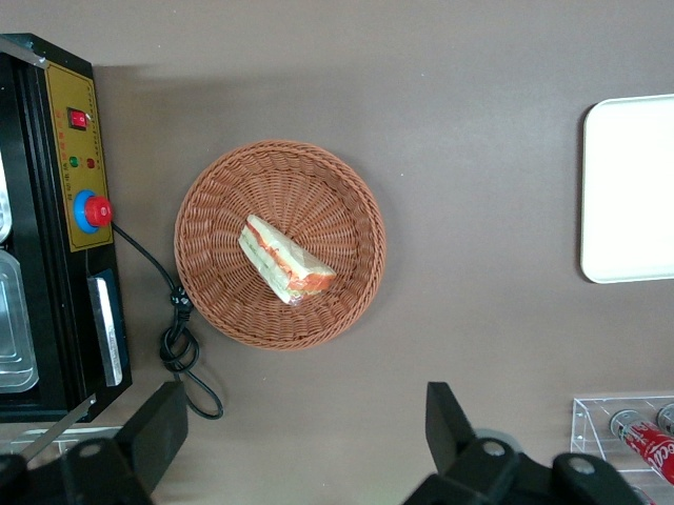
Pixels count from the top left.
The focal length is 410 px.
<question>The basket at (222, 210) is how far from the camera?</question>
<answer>0.594 m.</answer>
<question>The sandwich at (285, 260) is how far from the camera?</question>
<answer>0.513 m.</answer>
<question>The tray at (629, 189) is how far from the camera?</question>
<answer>0.592 m.</answer>
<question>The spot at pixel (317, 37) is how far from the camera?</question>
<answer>0.566 m.</answer>
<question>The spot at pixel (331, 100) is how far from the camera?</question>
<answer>0.580 m.</answer>
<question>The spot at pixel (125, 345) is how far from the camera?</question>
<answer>0.630 m.</answer>
